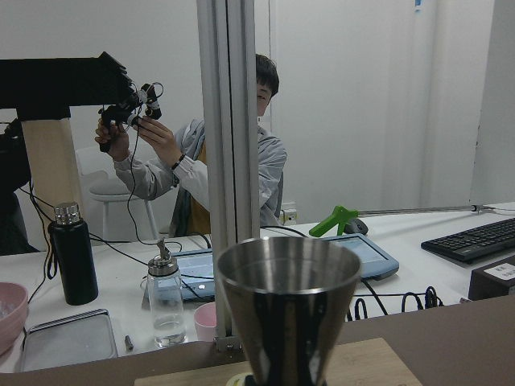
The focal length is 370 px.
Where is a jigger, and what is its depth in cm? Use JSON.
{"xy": [272, 301], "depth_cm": 13.9}
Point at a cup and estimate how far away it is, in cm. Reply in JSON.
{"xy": [204, 315], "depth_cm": 66.1}
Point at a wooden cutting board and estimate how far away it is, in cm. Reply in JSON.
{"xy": [367, 362], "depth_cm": 47.1}
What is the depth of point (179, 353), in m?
0.514
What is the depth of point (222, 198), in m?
0.463
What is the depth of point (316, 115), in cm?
250.7
